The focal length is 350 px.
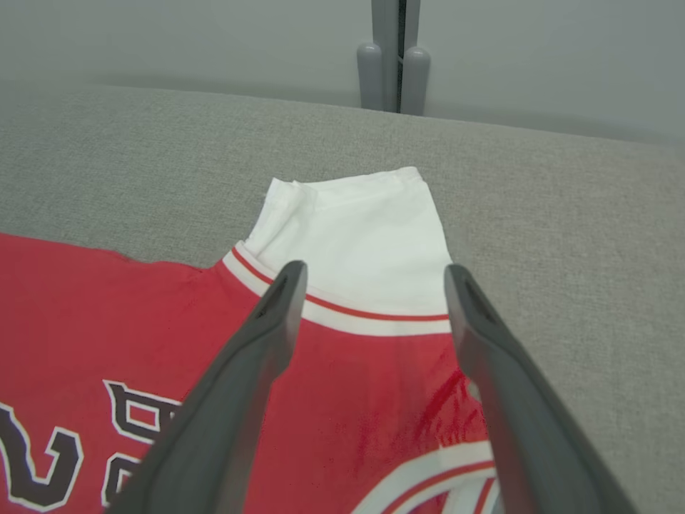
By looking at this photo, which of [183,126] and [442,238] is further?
[183,126]

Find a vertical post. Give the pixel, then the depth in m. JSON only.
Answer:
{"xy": [392, 57], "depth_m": 0.503}

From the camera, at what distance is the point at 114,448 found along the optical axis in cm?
19.1

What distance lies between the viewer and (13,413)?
0.204 metres

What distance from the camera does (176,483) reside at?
0.056 m

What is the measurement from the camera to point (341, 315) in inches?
8.10

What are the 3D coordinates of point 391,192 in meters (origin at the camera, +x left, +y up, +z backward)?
(-0.034, 0.045, -0.240)

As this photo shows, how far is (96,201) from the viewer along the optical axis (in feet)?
0.885

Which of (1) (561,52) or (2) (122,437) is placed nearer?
(2) (122,437)

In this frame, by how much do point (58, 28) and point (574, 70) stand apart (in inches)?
33.47

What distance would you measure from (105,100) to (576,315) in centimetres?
42.8

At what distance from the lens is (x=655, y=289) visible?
0.633ft

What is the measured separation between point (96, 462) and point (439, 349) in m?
0.190

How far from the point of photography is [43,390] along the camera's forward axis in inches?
8.08

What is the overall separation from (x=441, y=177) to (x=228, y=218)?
0.502 ft

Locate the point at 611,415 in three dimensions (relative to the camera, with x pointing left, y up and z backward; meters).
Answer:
(-0.143, -0.084, -0.168)

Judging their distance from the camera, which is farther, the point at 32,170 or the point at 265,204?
the point at 32,170

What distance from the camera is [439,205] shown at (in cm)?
23.5
